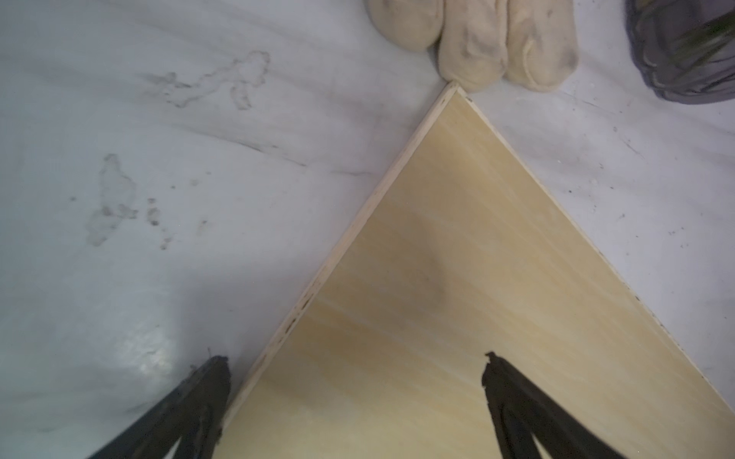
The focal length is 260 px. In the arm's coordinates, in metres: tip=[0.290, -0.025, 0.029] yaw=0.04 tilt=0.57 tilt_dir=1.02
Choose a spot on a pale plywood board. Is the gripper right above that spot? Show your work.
Pale plywood board: at (468, 271)
Spot straight below the gripper: (350, 352)
Error right in the image ≈ 0.061 m
Error up in the image ≈ 0.029 m
Image right, in the arm's axes = (cos(yaw), sin(yaw)) = (cos(0.04), sin(0.04)) = (0.999, 0.040)
Image up, in the arm's axes = (-sin(yaw), cos(yaw)) = (-0.040, 0.999)
Move = error right × image right + error up × image up = 0.061 × (0.999, 0.040) + 0.029 × (-0.040, 0.999) = (0.060, 0.031) m
Target = tip + move = (0.290, -0.025) + (0.060, 0.031) = (0.350, 0.006) m
Length of the move = √(0.060² + 0.031²) = 0.068 m
Lined up (within 0.02 m)? 0.068 ≥ 0.02, so no
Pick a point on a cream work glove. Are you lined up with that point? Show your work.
Cream work glove: at (514, 39)
Spot straight below the gripper: (350, 352)
Error right in the image ≈ 0.075 m
Error up in the image ≈ 0.129 m
Image right, in the arm's axes = (cos(yaw), sin(yaw)) = (cos(0.04), sin(0.04)) = (0.999, 0.040)
Image up, in the arm's axes = (-sin(yaw), cos(yaw)) = (-0.040, 0.999)
Move = error right × image right + error up × image up = 0.075 × (0.999, 0.040) + 0.129 × (-0.040, 0.999) = (0.070, 0.132) m
Target = tip + move = (0.290, -0.025) + (0.070, 0.132) = (0.360, 0.107) m
Length of the move = √(0.070² + 0.132²) = 0.149 m
Lined up (within 0.02 m)? 0.149 ≥ 0.02, so no
